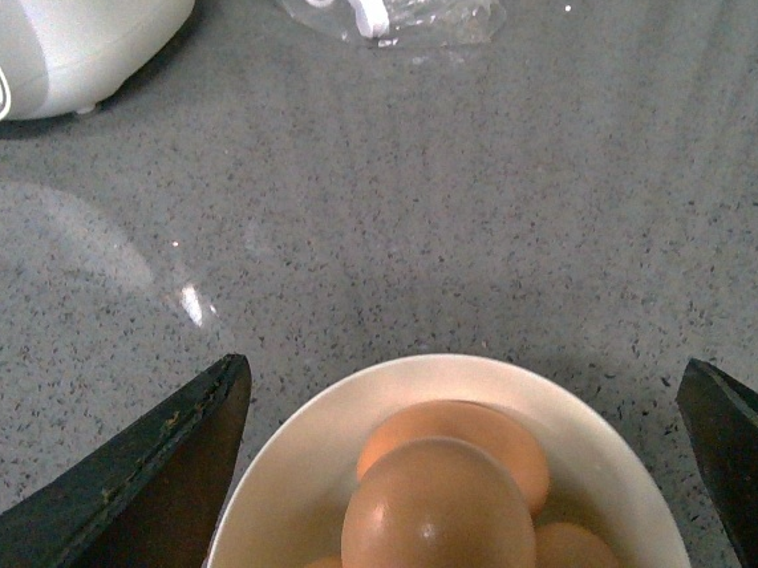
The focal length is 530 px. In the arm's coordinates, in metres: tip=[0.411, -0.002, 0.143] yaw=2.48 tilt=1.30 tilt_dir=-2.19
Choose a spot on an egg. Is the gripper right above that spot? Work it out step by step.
Egg: pixel (436, 504)
Going straight down, the gripper lands at: (465, 464)
Error right in the picture ≈ -0.007 m
Error up in the picture ≈ -0.011 m
Picture right, in the arm's axes = (cos(yaw), sin(yaw)) = (cos(2.48), sin(2.48)) = (-0.789, 0.614)
Picture up, in the arm's axes = (-sin(yaw), cos(yaw)) = (-0.614, -0.789)
Move = error right × picture right + error up × picture up = -0.007 × (-0.789, 0.614) + (-0.011) × (-0.614, -0.789) = (0.012, 0.004) m
Goal = tip + move = (0.411, -0.002) + (0.012, 0.004) = (0.423, 0.002) m
Distance to move = √(0.012² + 0.004²) = 0.013 m
Lined up (within 0.02 m)? 0.013 < 0.02, so yes
